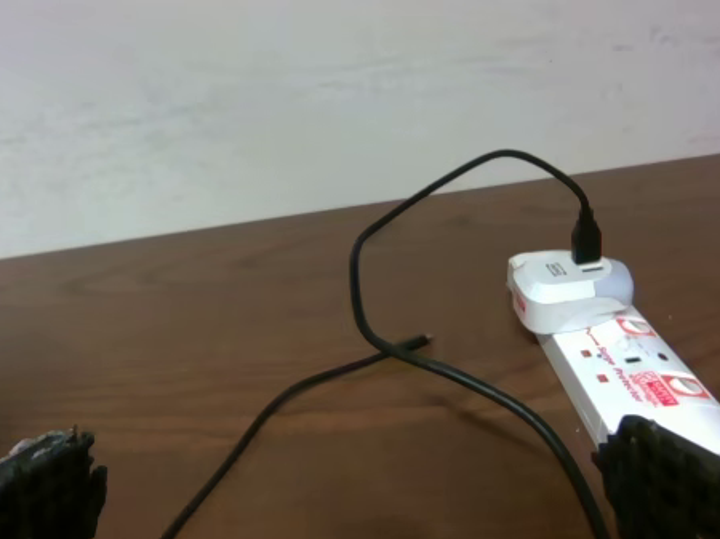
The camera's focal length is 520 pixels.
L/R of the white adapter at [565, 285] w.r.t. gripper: Right.
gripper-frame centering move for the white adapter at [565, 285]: Right 139 millimetres, down 61 millimetres.
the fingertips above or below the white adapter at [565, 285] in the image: Below.
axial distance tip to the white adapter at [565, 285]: 218 millimetres.
